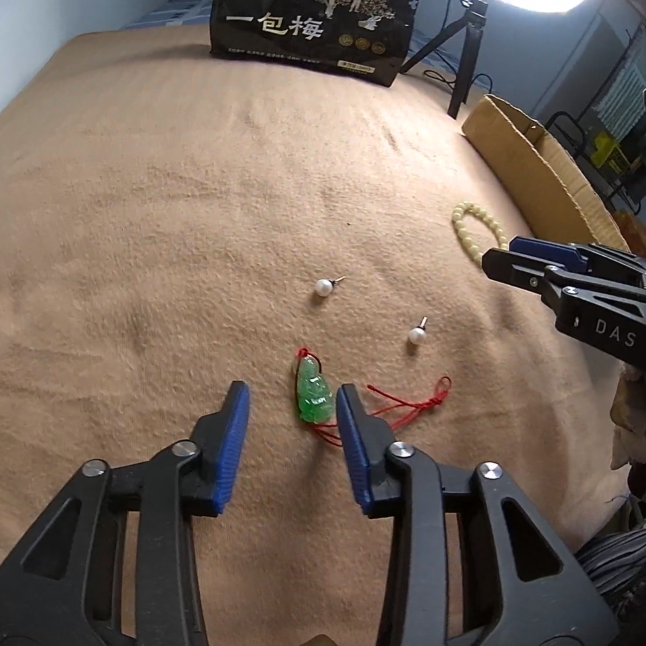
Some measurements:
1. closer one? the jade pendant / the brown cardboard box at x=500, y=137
jade pendant
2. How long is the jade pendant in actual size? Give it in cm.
3.0
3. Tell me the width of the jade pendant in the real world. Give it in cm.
1.5
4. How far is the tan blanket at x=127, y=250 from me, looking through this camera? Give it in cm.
14.2
